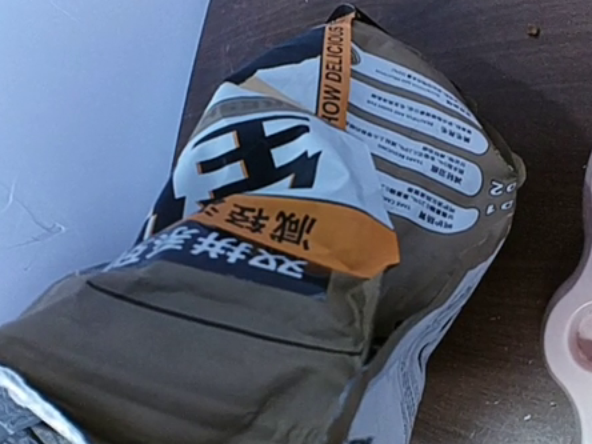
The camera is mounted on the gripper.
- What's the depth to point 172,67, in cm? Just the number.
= 67.1
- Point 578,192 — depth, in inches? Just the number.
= 9.5
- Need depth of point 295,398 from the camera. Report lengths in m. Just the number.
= 0.069
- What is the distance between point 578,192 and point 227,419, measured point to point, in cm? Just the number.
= 26.2
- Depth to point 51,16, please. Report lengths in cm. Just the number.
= 53.3
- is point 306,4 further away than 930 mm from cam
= No
